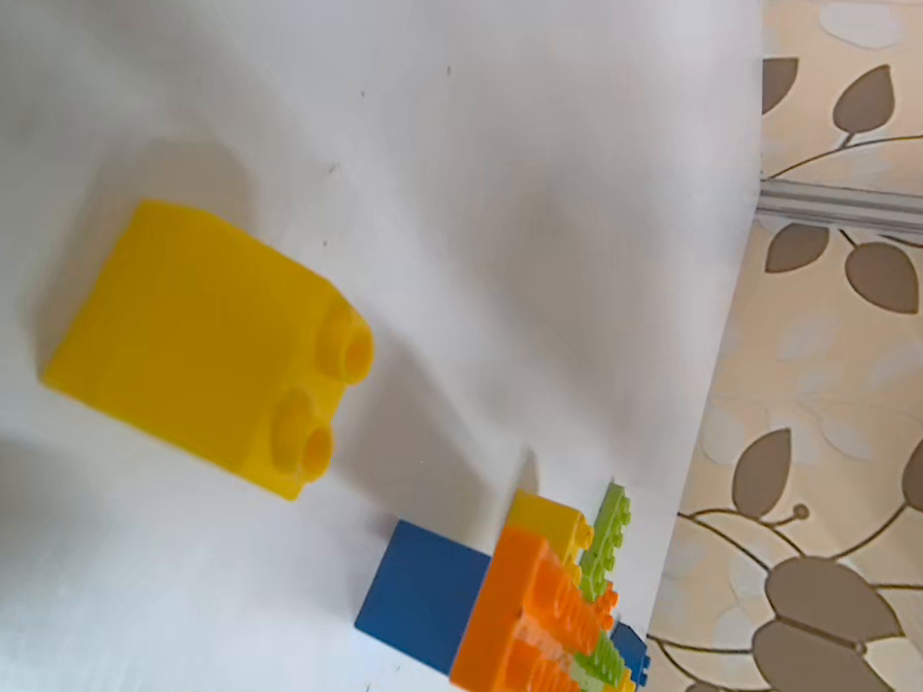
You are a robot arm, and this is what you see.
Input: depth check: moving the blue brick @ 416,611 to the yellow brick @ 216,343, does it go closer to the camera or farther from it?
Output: closer
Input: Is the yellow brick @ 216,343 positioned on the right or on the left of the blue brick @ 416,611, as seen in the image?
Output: left
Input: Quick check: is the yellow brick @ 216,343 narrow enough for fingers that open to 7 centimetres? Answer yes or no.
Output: yes
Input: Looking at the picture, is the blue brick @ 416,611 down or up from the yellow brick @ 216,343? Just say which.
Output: down
